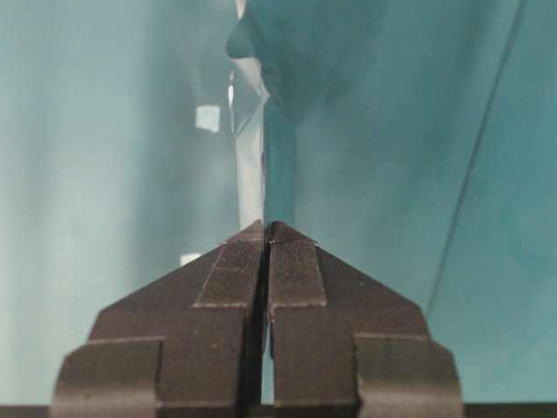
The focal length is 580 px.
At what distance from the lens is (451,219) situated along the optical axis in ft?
1.14

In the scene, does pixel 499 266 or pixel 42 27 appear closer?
pixel 42 27

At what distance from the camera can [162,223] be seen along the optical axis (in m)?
0.33

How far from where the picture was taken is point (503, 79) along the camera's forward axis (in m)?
0.32

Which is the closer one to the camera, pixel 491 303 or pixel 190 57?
pixel 190 57

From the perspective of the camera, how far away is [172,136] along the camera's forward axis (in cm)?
30.1

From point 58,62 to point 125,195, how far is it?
0.08 metres

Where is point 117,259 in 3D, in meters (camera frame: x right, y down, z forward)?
(-0.093, 0.029, 0.332)

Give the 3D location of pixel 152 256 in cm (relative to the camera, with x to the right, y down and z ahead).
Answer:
(-7.3, 2.7, 33.4)

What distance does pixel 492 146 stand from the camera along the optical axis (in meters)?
0.33

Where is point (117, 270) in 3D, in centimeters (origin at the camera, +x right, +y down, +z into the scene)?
(-9.4, 3.6, 33.4)

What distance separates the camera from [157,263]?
0.34 metres

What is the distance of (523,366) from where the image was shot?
40.4 cm

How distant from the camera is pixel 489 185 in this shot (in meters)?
0.34

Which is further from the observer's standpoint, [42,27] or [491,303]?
[491,303]

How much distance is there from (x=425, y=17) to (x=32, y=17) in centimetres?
19.1

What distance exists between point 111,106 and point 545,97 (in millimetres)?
237

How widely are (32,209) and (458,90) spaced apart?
0.24 metres

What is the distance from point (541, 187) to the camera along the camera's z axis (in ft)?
1.14

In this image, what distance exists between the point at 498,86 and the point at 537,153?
0.169 ft
